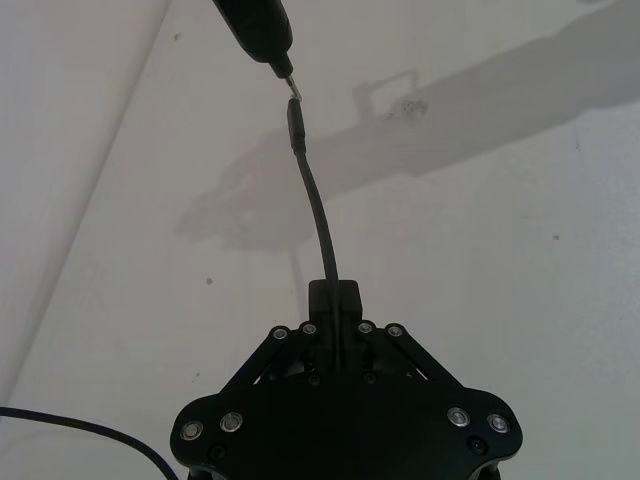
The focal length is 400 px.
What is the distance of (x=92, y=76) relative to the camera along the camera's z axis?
422mm

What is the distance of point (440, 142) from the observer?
0.837ft

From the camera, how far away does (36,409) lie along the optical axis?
308 mm

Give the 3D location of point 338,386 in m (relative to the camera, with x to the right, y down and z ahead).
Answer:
(0.005, 0.040, 0.109)

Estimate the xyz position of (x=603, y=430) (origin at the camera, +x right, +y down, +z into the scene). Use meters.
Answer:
(0.124, 0.082, 0.170)

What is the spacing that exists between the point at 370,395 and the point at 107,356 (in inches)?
10.36

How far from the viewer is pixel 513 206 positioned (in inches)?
8.78

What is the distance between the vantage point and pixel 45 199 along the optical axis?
1.223 feet

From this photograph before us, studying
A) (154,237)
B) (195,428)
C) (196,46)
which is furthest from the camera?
(196,46)

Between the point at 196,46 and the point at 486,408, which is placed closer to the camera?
the point at 486,408

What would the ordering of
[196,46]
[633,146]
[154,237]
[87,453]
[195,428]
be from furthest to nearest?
[196,46], [154,237], [87,453], [633,146], [195,428]

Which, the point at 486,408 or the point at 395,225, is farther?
the point at 395,225

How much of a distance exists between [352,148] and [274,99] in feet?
0.325

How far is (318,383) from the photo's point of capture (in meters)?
0.111

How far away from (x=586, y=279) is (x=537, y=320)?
0.107 ft

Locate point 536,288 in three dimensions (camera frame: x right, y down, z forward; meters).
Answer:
(0.112, 0.024, 0.202)

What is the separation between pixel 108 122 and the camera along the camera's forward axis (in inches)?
17.13

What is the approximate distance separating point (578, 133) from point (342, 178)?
144 mm

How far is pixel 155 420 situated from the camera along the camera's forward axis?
0.851 feet

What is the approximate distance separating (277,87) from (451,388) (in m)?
0.294

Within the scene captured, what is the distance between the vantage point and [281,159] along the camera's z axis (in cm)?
30.2

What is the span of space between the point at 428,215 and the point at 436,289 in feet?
0.152

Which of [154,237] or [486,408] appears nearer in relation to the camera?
[486,408]
